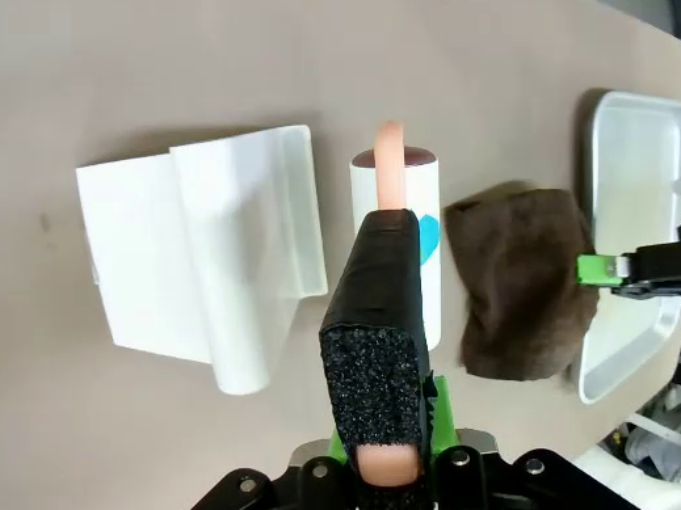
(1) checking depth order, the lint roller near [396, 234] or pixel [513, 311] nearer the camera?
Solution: It looks like the lint roller near [396, 234] is nearer.
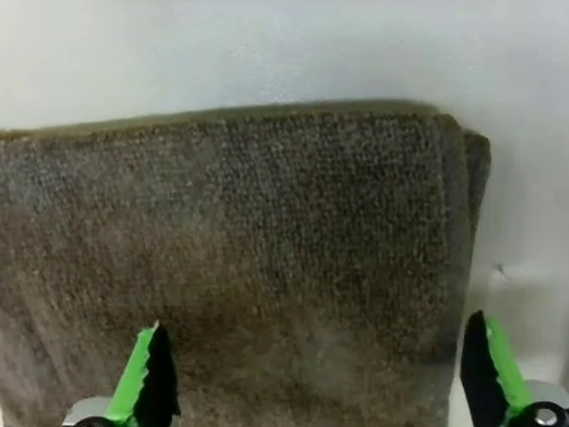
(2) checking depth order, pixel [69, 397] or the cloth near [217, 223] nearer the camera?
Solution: It looks like the cloth near [217, 223] is nearer.
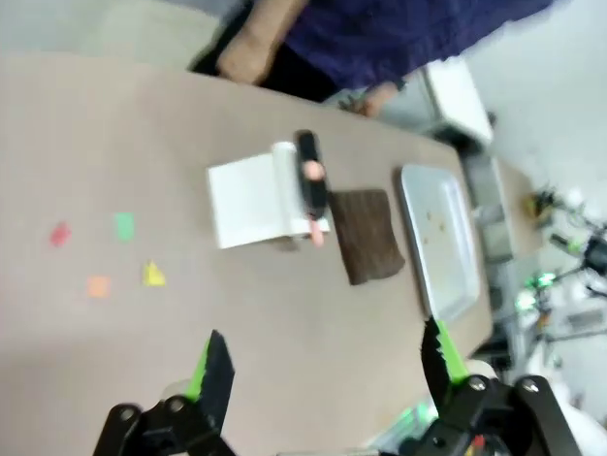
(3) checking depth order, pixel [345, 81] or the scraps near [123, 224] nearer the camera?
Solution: It looks like the scraps near [123, 224] is nearer.
